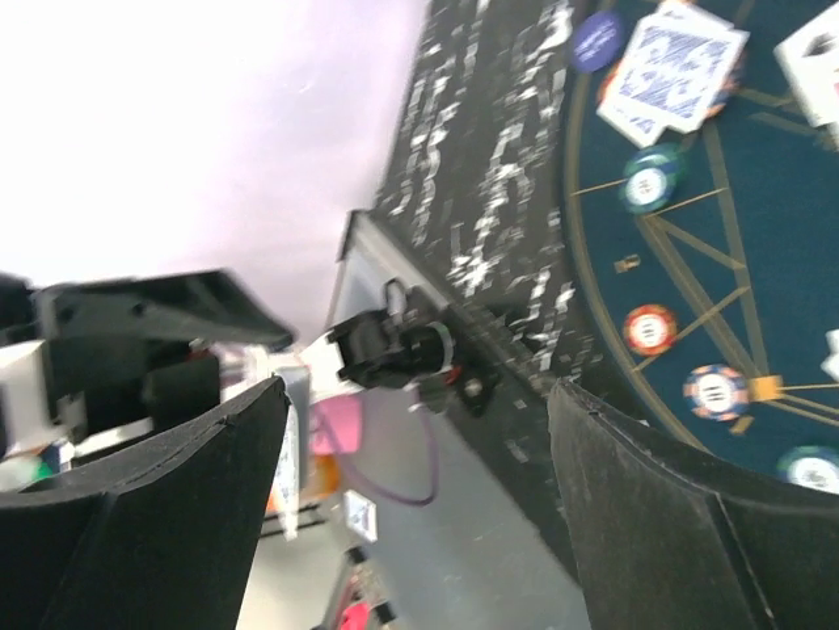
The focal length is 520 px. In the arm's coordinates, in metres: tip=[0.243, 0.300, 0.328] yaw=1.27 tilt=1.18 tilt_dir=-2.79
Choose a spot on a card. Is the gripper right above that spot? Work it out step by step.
Card: at (671, 75)
Where the gripper would land: (818, 341)
Offset right in the picture ≈ -0.087 m
Offset up in the picture ≈ 0.189 m
Picture right, in the arm's axes = (cos(yaw), sin(yaw)) = (cos(1.27), sin(1.27)) = (0.296, 0.955)
Picture up, in the arm's axes = (-sin(yaw), cos(yaw)) = (-0.955, 0.296)
Move = offset right * picture right + offset up * picture up = -0.087 * (0.296, 0.955) + 0.189 * (-0.955, 0.296) = (-0.206, -0.027) m
Target = tip + move = (0.243, 0.300) + (-0.206, -0.027) = (0.037, 0.273) m
Distance to move = sqrt((-0.206)^2 + (-0.027)^2) = 0.208 m
Lined up (within 0.02 m)? 0.208 >= 0.02, so no
